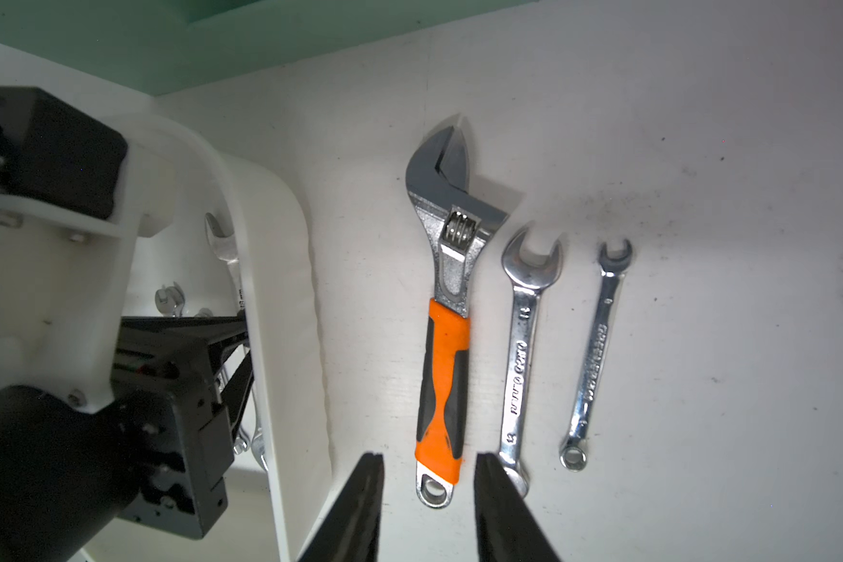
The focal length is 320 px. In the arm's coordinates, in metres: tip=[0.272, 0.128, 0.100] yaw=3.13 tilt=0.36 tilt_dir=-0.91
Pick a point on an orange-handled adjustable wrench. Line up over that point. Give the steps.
Orange-handled adjustable wrench: at (446, 360)
Spot straight below the gripper: (457, 359)
Error right in the picture ≈ -0.006 m
Error up in the picture ≈ -0.001 m
Picture right, in the arm's axes = (cos(yaw), sin(yaw)) = (cos(3.13), sin(3.13)) = (-1.000, 0.012)
Picture up, in the arm's axes = (-sin(yaw), cos(yaw)) = (-0.012, -1.000)
Move = error right × picture right + error up × picture up = -0.006 × (-1.000, 0.012) + (-0.001) × (-0.012, -1.000) = (0.006, 0.001) m
Target = tip + move = (0.272, 0.128) + (0.006, 0.001) = (0.278, 0.129) m
Distance to move = √(0.006² + 0.001²) = 0.006 m
Lined up to begin with (within 0.02 m)? 0.006 < 0.02, so yes
